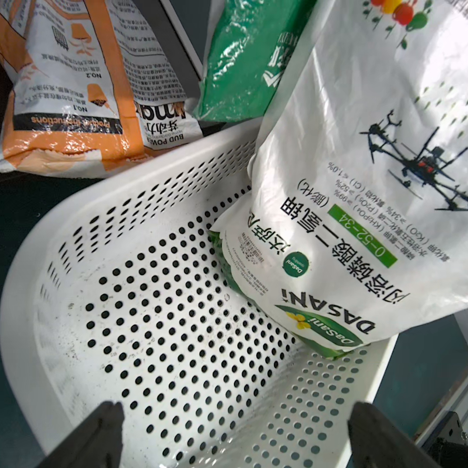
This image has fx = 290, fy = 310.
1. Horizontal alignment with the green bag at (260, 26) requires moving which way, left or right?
Right.
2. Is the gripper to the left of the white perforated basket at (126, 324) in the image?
No.
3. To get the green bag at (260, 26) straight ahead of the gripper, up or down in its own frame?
Up.
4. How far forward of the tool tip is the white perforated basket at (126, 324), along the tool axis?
About 11.8 centimetres.
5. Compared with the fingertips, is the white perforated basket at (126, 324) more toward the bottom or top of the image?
Top.
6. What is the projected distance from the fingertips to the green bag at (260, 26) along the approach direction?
About 12.7 centimetres.
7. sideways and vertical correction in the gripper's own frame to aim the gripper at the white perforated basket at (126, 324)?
Left: 8.5 centimetres and down: 6.1 centimetres.
